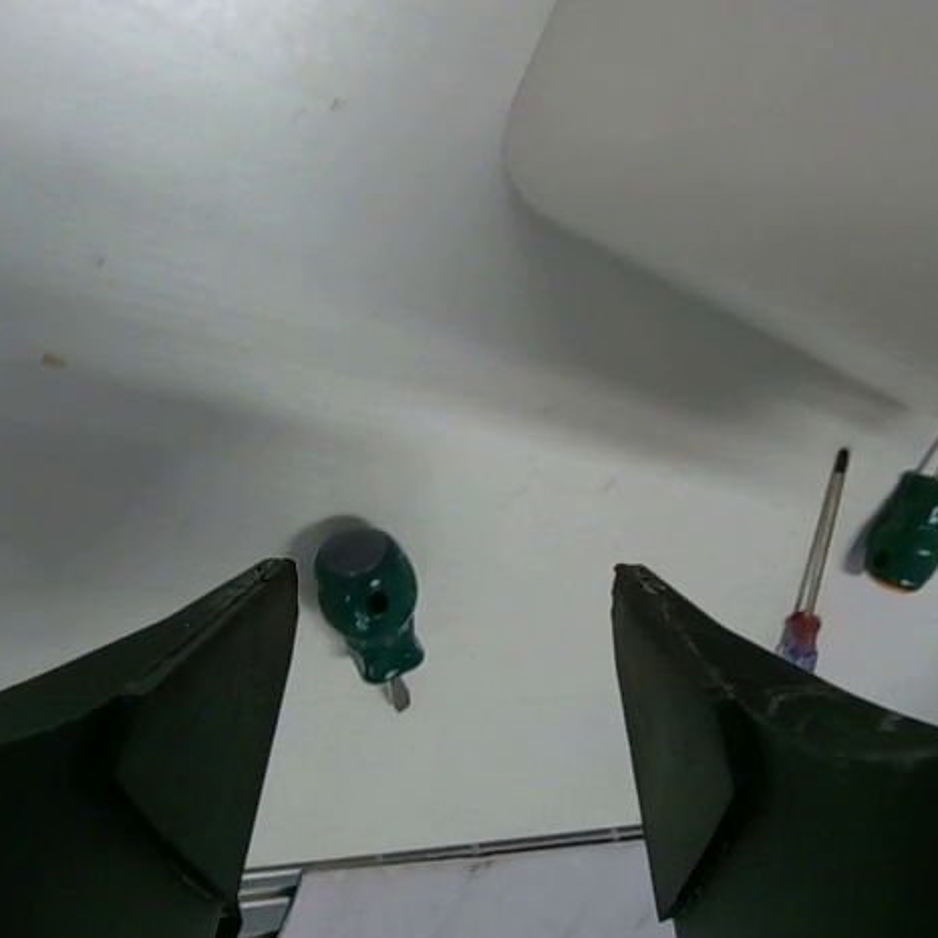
1. Which way should a virtual pan shift the view, left or right, so that the green handle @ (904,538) drifts toward the edge?
Left.
2. If this photo were printed and then turned round through a full circle, which side would the green handle be on, left or right?
Right.
